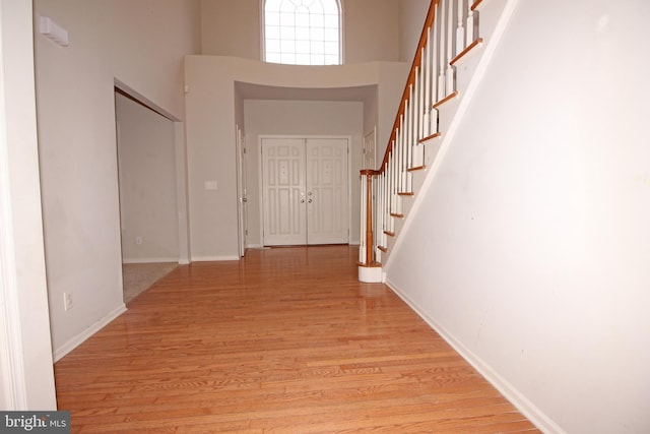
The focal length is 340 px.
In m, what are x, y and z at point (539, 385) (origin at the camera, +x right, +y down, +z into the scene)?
(0.91, 0.72, 1.43)

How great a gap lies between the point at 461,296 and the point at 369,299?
46.2 inches

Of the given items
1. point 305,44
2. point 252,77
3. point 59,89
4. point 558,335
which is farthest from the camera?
point 305,44

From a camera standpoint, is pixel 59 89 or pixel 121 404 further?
pixel 59 89

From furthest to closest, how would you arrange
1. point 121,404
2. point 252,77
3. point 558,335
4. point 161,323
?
point 252,77, point 161,323, point 121,404, point 558,335

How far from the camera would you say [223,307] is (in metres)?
2.98

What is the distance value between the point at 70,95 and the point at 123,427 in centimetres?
208

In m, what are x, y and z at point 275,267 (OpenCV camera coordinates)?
(-0.66, 0.68, 4.54)

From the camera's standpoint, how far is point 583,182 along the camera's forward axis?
1188 millimetres

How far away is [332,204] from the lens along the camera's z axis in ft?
20.8

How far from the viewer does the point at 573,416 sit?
1.27m

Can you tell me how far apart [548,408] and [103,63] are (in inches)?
140

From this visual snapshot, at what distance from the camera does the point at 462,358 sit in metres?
2.01

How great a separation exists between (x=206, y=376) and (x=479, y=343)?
1523 mm

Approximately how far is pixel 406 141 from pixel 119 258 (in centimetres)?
268

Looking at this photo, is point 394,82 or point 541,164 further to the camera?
point 394,82

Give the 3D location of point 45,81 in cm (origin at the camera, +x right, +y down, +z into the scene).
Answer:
(-167, -81, 201)

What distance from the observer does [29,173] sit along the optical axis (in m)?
1.15

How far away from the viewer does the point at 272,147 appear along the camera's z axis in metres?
6.13

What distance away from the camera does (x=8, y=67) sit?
1056 mm

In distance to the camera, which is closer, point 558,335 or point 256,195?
point 558,335

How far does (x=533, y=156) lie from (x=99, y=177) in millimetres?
2910

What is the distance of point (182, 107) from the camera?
15.2 feet
